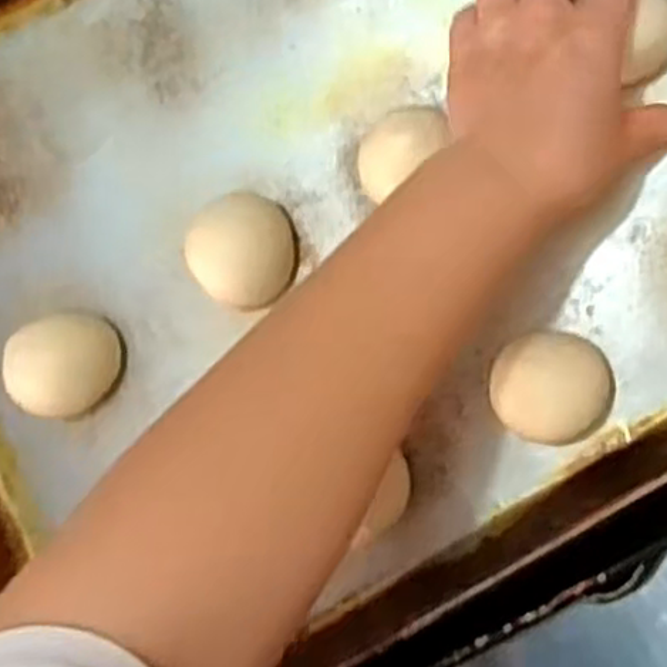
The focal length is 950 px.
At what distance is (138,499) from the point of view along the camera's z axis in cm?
32.2

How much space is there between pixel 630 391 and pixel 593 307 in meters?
0.045

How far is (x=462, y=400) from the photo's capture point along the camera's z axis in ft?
1.602

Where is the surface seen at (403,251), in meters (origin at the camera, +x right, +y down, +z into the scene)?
(0.026, -0.031, 0.351)

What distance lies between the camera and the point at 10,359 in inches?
20.54

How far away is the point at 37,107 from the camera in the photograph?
0.547 m

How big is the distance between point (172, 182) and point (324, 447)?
0.800 feet

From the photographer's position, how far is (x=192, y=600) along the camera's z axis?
1.009 ft

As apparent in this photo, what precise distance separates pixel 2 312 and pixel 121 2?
0.184 m

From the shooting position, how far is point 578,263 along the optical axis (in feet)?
1.536

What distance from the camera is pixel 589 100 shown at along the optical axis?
1.259 feet

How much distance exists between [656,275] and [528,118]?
12.9cm

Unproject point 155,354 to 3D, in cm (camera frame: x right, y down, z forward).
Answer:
(-9.2, 0.9, 53.5)

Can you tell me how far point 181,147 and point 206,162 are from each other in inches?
0.67

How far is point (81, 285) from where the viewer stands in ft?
1.785

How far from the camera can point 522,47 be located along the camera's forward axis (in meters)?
0.397

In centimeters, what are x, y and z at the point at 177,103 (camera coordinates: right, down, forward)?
(-8.4, -12.7, 52.4)

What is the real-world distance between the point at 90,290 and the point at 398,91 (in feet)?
0.654
